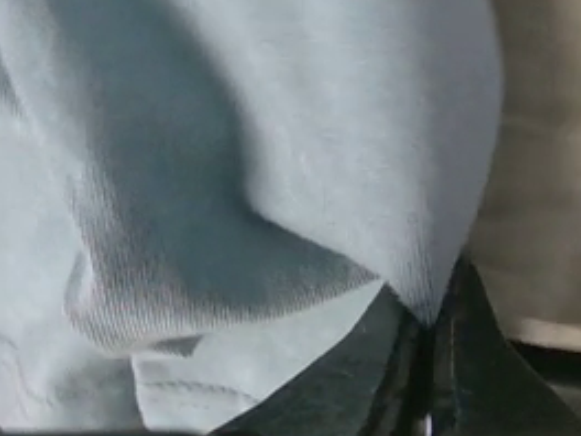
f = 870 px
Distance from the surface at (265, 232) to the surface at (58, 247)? roughly 6.3 centimetres
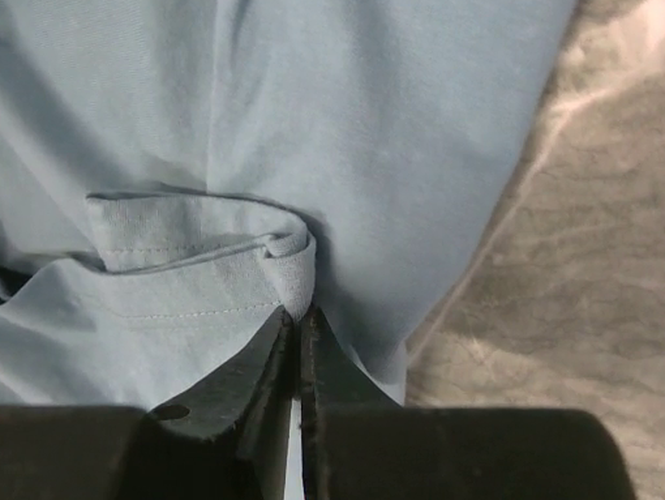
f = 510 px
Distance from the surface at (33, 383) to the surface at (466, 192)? roughly 21.1 centimetres
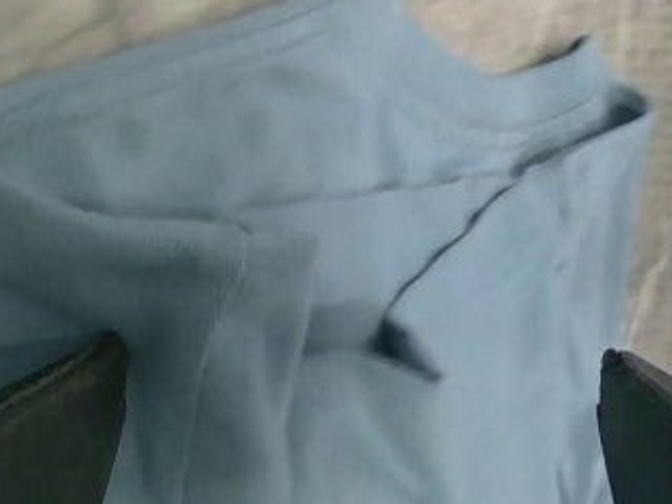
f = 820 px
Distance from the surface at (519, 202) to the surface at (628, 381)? roughly 17.7 centimetres
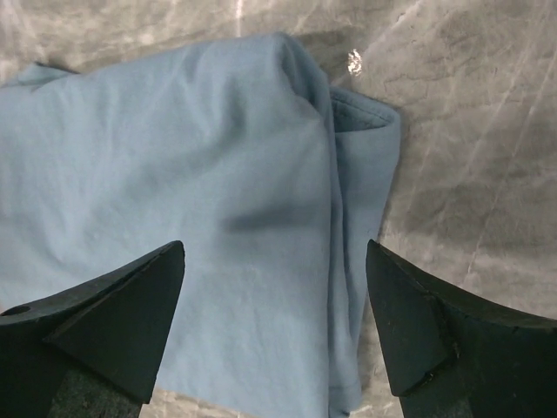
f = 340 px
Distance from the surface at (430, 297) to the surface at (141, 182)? roughly 14.9 centimetres
